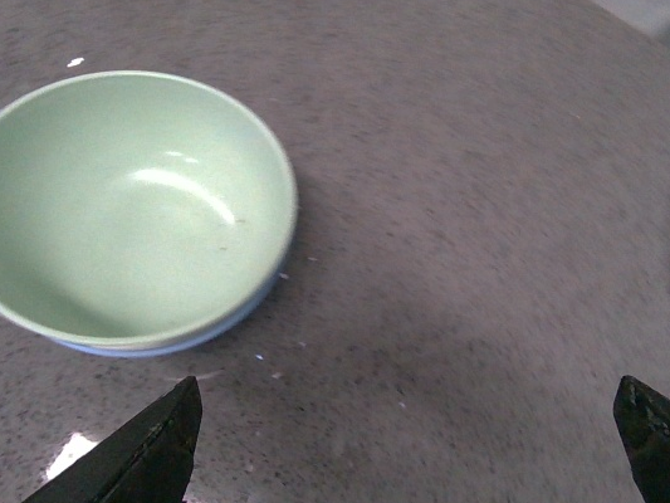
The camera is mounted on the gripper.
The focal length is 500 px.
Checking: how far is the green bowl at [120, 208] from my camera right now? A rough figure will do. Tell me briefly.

I'd estimate 11 inches.

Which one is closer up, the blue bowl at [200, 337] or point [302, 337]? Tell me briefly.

Pretty sure it's the blue bowl at [200, 337].

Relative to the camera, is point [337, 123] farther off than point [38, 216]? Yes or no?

yes

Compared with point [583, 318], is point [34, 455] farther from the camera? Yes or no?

no

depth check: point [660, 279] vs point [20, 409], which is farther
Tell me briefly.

Point [660, 279], it's more distant.

